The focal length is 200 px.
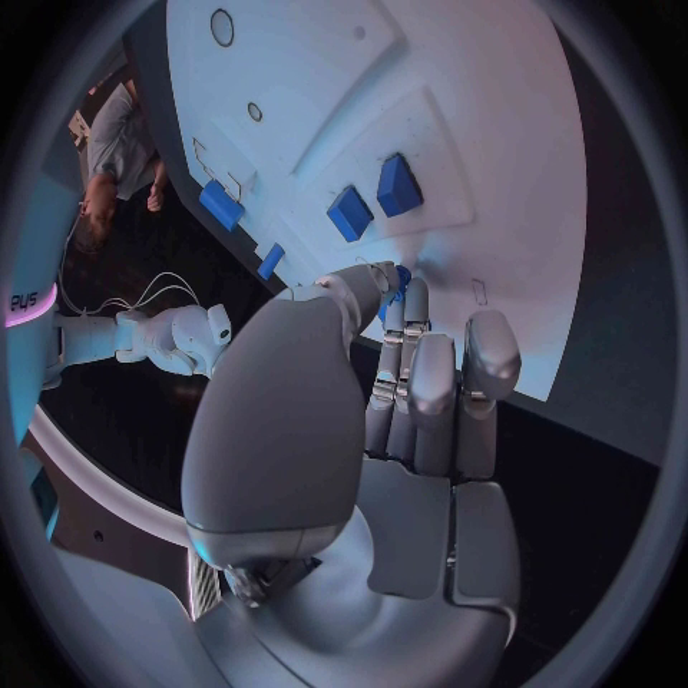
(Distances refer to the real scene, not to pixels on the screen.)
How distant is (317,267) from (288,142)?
5.42 inches

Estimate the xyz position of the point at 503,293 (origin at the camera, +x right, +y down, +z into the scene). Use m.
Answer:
(0.097, -0.025, 0.095)

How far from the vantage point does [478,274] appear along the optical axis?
0.330 ft

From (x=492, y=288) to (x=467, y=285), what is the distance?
0.056ft

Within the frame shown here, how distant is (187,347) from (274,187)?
1.050 feet

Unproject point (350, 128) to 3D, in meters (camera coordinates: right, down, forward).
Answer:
(0.002, -0.090, 0.077)

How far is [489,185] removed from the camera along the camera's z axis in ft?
0.20

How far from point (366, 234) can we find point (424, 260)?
44 mm

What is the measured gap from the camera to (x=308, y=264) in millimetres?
230

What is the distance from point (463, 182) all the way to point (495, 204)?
0.02 metres

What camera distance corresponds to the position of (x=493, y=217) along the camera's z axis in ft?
0.23

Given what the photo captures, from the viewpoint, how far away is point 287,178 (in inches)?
5.29

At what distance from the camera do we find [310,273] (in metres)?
0.24

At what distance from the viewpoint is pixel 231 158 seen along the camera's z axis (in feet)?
0.42

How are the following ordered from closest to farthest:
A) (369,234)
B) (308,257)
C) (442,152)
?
(442,152), (369,234), (308,257)

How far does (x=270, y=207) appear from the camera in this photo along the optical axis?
188 millimetres

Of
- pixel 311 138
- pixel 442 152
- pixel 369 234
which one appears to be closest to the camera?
pixel 442 152

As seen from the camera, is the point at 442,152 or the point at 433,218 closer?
the point at 442,152

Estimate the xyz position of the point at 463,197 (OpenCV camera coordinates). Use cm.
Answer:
(5.3, -5.4, 6.9)

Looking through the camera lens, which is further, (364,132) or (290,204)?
(290,204)

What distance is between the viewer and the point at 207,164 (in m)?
0.14

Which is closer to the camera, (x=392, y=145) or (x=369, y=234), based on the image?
(x=392, y=145)

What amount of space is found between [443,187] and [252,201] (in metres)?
0.22
